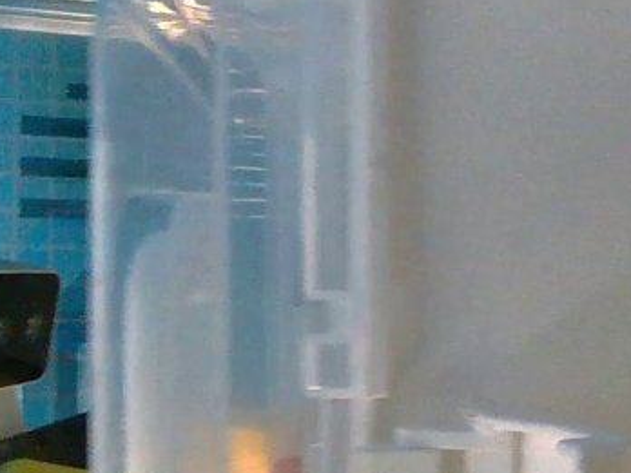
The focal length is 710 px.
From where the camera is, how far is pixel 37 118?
775mm

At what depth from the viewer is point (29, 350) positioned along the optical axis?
0.851 ft

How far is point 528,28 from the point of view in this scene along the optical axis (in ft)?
0.379

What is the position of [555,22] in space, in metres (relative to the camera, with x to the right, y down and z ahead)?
(0.039, -0.035, 0.116)

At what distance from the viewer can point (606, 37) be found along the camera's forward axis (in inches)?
4.57

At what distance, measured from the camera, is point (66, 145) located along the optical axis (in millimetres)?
776

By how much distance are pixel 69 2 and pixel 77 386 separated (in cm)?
39.6

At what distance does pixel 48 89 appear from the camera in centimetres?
78.0

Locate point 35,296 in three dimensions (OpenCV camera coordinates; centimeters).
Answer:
(-9.9, 2.2, 26.1)

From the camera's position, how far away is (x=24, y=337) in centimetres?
25.7

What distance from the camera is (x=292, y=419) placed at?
0.120 metres

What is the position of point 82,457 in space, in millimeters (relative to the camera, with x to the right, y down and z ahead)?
(-87, 83, 267)

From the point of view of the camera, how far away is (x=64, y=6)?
0.776m
